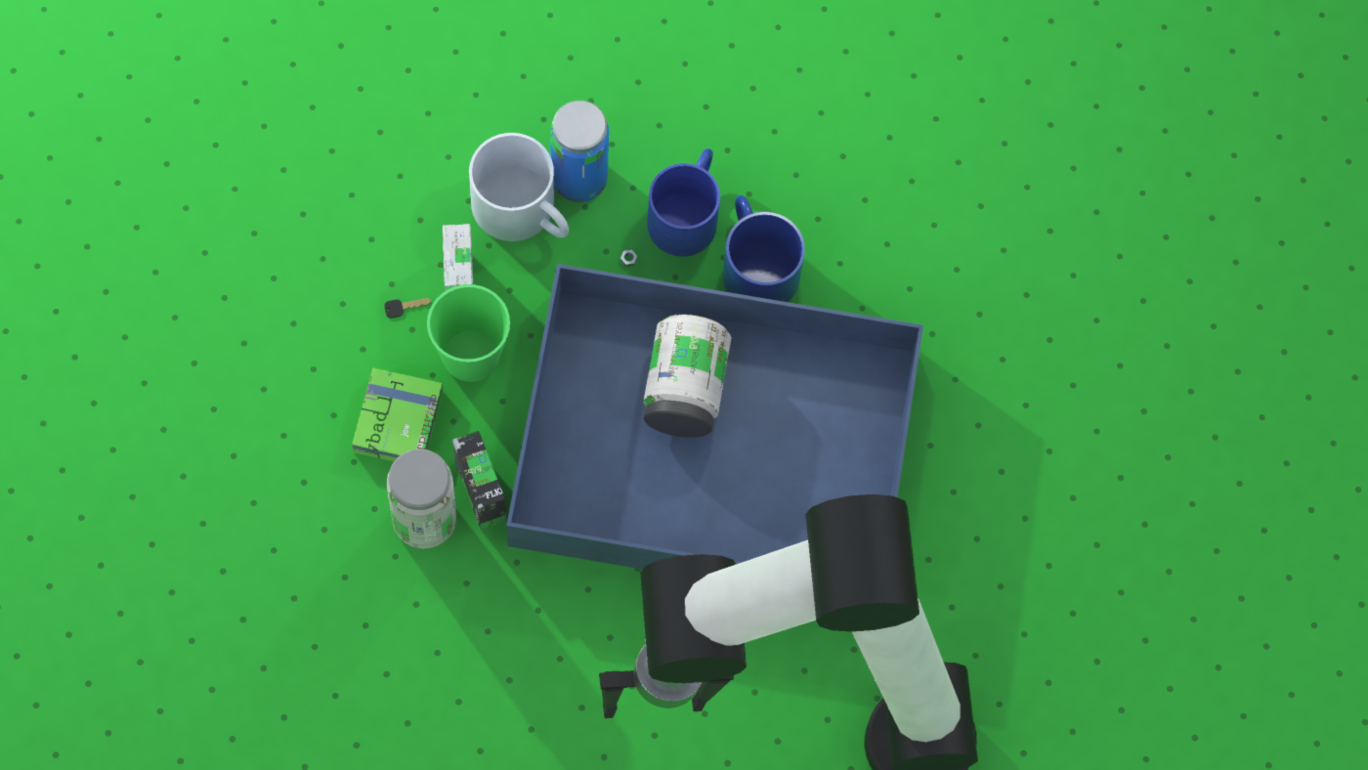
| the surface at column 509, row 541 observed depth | 3.5 m. |
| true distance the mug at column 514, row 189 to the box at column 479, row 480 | 0.4 m. |
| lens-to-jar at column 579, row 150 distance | 3.5 m. |
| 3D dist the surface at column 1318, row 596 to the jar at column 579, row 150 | 0.9 m. |
